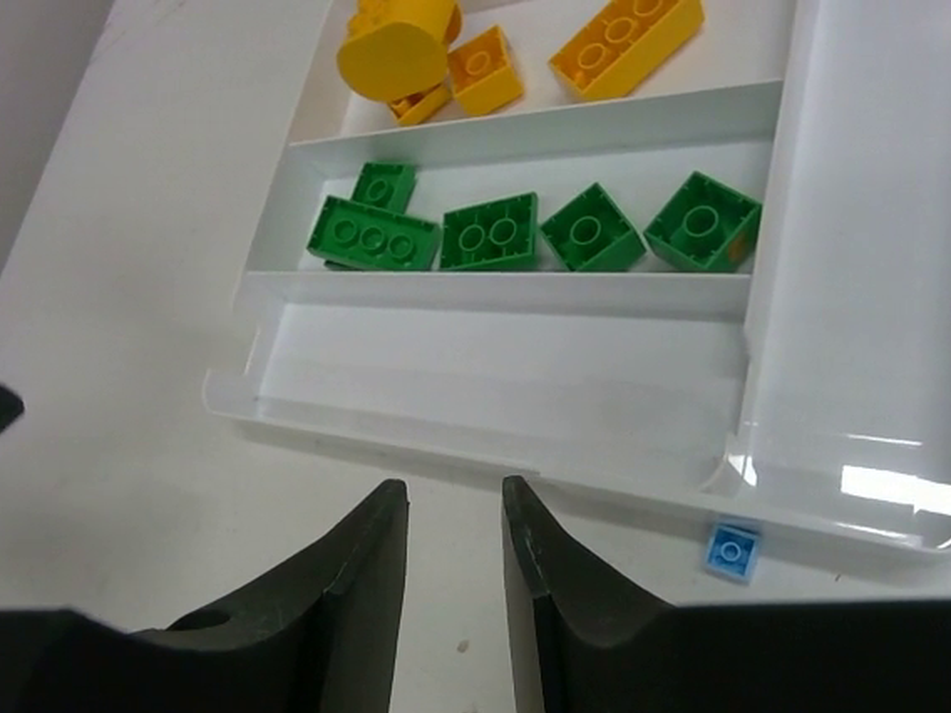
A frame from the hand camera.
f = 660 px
If the photo were flipped horizontally, which side would the tray at column 814, row 397 be on, right or left?
(A) right
(B) left
Answer: (B)
If someone pokes the left side of the green lego at column 591, row 235 from the camera's perspective, does it slide farther or closer with respect to the orange curved lego at column 394, row 51?
(A) closer
(B) farther
Answer: (B)
